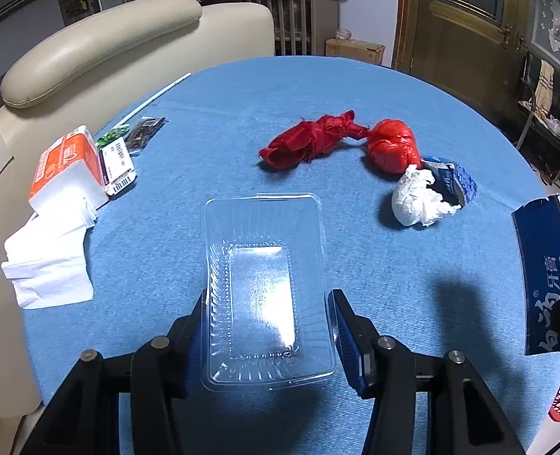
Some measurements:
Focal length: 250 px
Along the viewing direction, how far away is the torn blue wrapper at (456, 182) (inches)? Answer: 8.3 inches
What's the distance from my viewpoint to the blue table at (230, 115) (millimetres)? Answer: 350 millimetres
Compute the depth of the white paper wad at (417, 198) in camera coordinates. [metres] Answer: 0.189 metres
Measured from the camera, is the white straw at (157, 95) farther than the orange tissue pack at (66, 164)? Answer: yes
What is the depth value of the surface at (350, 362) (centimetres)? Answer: 7.8 centimetres
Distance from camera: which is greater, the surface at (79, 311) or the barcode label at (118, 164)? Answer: the barcode label at (118, 164)
